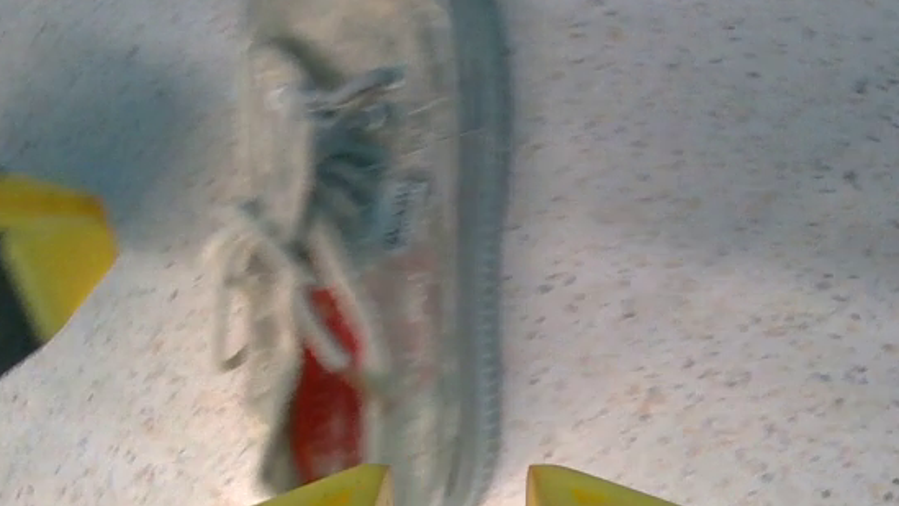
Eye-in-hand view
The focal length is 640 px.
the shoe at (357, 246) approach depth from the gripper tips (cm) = 11.3
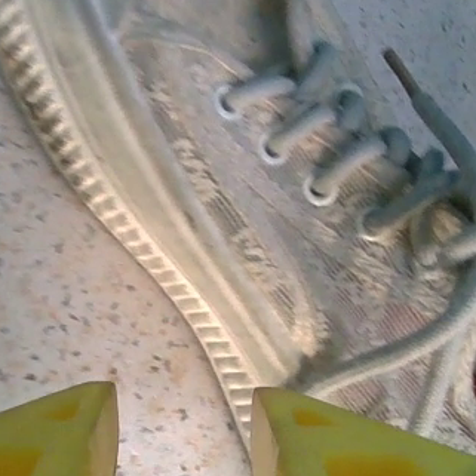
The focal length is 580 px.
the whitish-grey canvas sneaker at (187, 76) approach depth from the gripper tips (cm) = 6.3
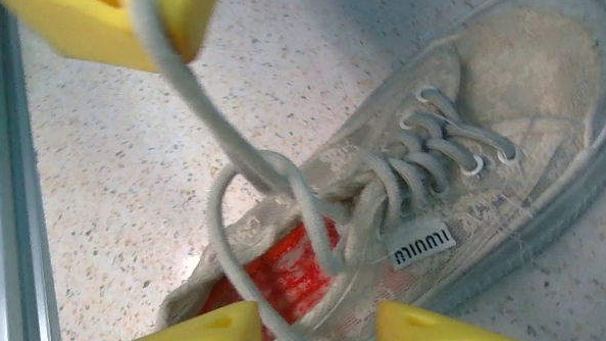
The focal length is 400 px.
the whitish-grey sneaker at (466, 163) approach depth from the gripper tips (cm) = 6.6
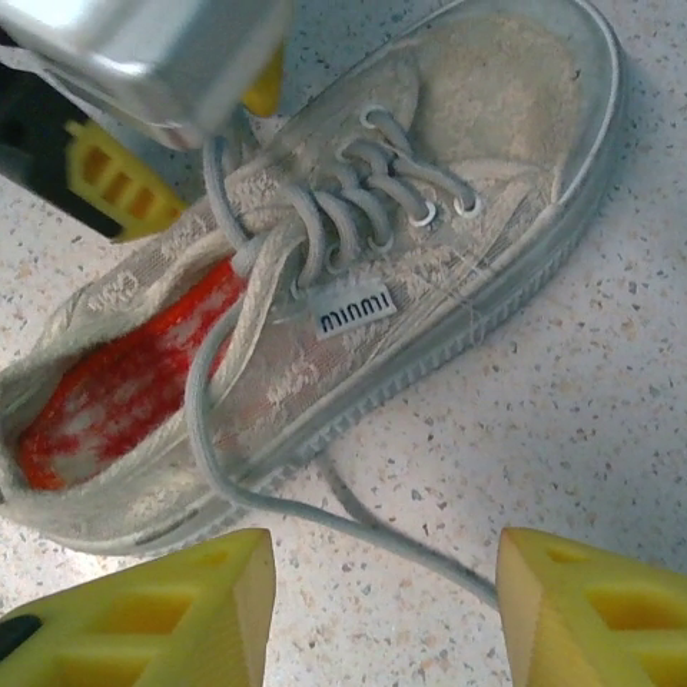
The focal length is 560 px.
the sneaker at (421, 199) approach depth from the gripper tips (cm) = 11.4
